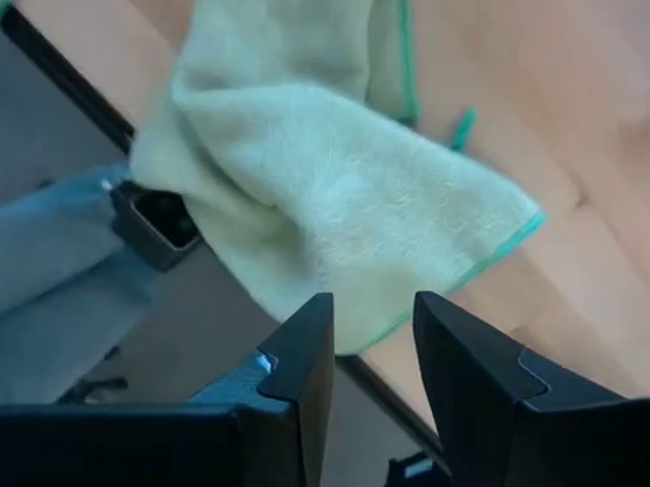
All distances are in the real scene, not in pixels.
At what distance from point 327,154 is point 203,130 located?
0.223ft

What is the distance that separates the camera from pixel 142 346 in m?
1.636

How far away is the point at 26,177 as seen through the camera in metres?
1.470

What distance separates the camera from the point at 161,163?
9.91 inches

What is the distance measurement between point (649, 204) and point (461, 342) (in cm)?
21.8

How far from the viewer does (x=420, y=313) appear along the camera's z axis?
0.334 feet

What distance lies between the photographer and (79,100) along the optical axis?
304 mm

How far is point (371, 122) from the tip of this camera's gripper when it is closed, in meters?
0.133

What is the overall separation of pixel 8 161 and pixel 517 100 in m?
1.686

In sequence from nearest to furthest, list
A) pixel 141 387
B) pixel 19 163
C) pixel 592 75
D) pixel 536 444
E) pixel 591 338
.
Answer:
pixel 536 444 < pixel 592 75 < pixel 591 338 < pixel 19 163 < pixel 141 387

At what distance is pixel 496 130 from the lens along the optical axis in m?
0.236

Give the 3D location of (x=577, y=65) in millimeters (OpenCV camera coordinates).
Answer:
(126, -88, 212)

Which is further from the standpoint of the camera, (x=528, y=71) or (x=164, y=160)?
(x=164, y=160)

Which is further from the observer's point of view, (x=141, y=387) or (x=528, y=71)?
(x=141, y=387)

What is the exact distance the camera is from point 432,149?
0.727ft

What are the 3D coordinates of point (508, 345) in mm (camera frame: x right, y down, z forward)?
(32, 18, 75)

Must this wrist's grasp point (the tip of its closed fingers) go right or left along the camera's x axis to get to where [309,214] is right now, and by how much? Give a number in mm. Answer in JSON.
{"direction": "left", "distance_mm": 22}

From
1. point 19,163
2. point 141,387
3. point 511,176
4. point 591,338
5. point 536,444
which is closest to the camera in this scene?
point 536,444

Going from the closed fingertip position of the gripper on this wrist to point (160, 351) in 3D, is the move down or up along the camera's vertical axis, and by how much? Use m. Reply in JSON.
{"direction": "down", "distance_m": 0.373}

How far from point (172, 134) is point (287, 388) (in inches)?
8.43

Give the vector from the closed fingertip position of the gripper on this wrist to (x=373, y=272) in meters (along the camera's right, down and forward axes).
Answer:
(0.010, -0.003, 0.118)

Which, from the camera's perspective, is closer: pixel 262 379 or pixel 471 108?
pixel 262 379

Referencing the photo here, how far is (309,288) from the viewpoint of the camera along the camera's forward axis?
230 millimetres

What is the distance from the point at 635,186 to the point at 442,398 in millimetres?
209

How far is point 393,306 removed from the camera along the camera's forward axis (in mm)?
241

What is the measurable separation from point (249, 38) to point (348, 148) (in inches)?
2.88

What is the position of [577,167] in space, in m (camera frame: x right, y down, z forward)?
(0.137, -0.041, 0.232)
